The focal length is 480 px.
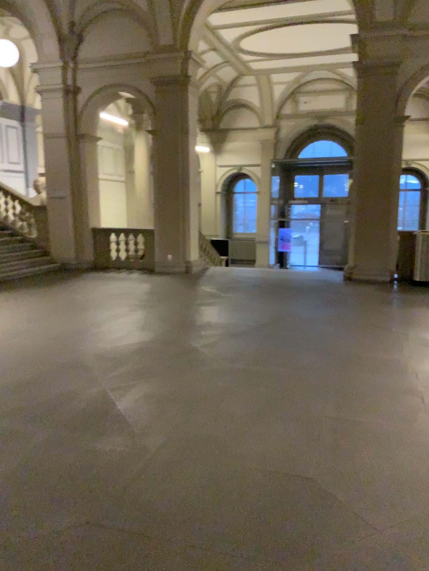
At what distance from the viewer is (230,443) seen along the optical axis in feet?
10.3

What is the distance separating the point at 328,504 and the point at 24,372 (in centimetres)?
305

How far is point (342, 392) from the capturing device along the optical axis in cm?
396

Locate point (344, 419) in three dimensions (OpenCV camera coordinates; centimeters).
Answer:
(95, 102, 347)

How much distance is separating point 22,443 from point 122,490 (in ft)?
3.02

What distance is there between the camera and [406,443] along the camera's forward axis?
3.11m

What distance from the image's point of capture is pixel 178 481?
106 inches

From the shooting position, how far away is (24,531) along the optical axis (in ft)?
7.50

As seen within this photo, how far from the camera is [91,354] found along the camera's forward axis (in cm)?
492

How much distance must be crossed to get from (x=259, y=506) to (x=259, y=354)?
8.27ft

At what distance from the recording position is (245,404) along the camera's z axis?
148 inches

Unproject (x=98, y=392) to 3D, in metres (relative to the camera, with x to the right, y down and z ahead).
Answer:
(-0.96, 0.94, 3.97)

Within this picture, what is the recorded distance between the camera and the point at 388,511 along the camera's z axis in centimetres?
244

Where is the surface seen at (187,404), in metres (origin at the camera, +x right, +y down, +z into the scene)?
(-0.20, 0.98, 3.76)

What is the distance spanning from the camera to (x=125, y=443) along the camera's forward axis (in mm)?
3123

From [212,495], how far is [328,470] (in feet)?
2.37
